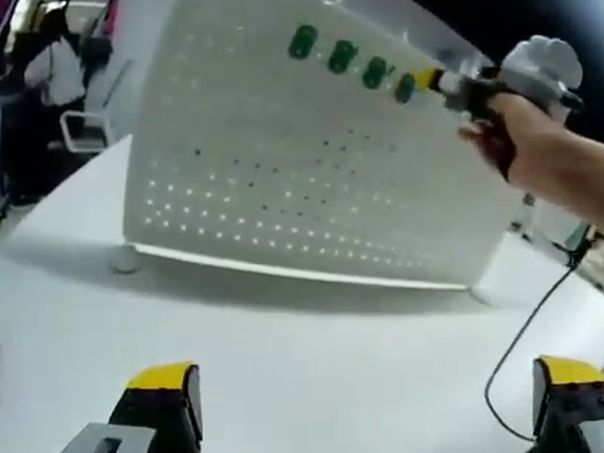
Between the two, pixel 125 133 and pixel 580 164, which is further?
pixel 125 133

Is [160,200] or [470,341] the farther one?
[470,341]

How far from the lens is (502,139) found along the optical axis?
236 mm

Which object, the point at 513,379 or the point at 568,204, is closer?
the point at 568,204

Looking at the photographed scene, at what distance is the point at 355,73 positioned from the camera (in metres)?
0.338

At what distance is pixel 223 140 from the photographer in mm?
344

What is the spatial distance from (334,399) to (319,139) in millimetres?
306

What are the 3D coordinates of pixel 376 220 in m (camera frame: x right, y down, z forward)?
(0.116, -0.010, 0.452)

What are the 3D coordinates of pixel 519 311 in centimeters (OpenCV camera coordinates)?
(52.6, 21.6, 56.9)

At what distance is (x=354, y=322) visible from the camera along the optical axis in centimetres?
39.6

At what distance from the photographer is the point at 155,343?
26.2 cm

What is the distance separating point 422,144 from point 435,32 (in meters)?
3.109

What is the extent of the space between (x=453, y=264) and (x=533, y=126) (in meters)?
0.428

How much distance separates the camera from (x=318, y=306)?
0.407 m

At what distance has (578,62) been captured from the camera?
0.149 m

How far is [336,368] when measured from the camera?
12.09 inches

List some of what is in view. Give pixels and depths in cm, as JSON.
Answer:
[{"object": "upright white perforated mounting plate", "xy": [277, 164], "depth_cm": 37.4}]

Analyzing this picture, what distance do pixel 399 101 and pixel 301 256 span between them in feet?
0.873
